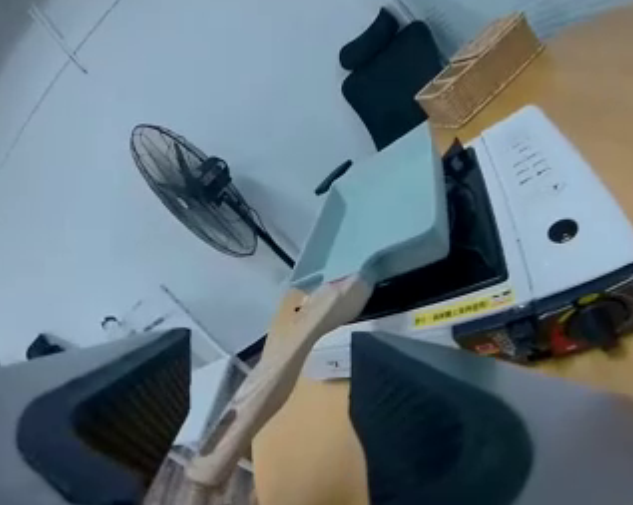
Depth reading at the spot at pixel (268, 242) in centimetres? Roughly is fine. Digits only.
136
If you measured from the camera, how much farther would the spot at pixel (152, 72) be than the spot at pixel (204, 158) in centimetres? Roughly is fine. Digits only.
27
depth from camera for the spot at pixel (20, 314)
Use centimetres. Roughly is fine. Digits only.
178
